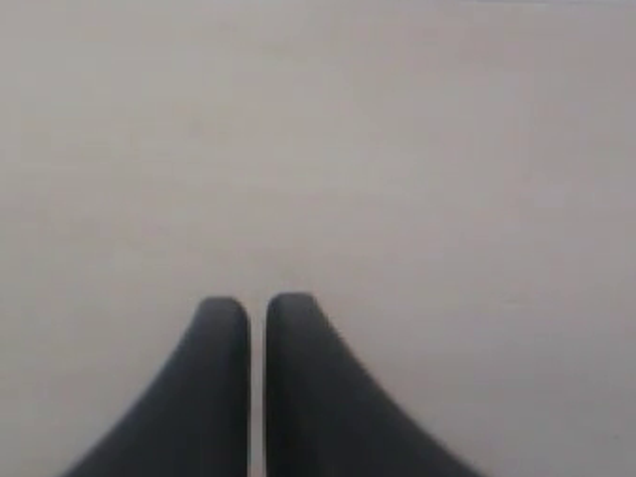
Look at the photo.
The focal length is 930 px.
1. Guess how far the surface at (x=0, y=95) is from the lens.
44.2 cm.
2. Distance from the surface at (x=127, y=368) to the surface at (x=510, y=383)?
12.5 cm.
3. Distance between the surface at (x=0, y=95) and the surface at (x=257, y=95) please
12.6 cm.
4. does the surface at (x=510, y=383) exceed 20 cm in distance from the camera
Yes.
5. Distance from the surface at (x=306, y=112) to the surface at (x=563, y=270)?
14.9 cm.
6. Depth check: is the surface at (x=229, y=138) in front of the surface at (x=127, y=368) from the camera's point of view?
No.
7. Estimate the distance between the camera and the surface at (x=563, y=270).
36.3 cm.
